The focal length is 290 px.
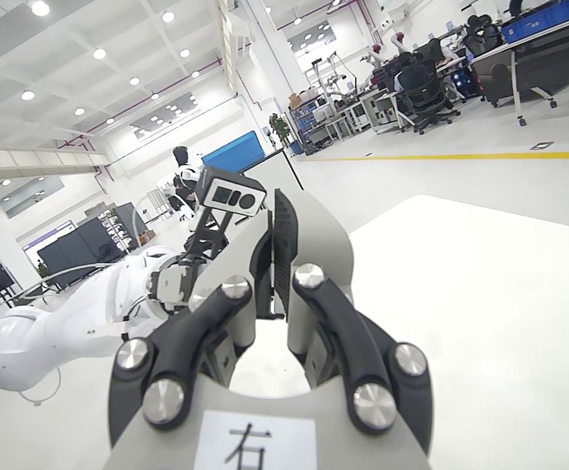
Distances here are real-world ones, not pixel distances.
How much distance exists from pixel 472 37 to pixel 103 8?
488.3 centimetres

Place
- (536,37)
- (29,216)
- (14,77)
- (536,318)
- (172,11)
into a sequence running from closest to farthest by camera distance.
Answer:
(536,318), (536,37), (14,77), (172,11), (29,216)

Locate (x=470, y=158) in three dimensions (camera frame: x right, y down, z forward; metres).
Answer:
(1.630, -0.674, 2.528)

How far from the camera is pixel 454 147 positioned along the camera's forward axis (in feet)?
9.66

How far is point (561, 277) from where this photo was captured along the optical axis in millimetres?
332

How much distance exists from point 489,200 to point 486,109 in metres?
2.43

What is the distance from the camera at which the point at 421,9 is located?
207.94 inches

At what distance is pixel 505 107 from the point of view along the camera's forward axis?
124.84 inches

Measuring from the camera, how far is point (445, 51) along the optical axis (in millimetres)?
4372

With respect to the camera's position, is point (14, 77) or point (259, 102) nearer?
point (14, 77)

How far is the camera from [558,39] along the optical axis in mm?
2045

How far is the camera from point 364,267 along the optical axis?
56.5 cm

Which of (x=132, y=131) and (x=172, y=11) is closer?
(x=172, y=11)

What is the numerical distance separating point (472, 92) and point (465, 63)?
438 millimetres

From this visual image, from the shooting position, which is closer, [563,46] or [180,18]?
[563,46]

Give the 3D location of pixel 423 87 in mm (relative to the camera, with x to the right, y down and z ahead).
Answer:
(1953, -2065, 3895)

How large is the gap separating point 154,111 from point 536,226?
6845 mm

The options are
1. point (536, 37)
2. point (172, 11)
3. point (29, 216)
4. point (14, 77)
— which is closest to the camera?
point (536, 37)

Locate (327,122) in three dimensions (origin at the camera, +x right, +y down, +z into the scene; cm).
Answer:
(96.7, -246.7, 607.2)

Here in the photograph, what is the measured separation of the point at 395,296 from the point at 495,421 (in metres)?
0.21

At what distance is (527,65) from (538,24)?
394 mm

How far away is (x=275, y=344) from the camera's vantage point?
50.9 cm

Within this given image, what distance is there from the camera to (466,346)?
32.9 centimetres
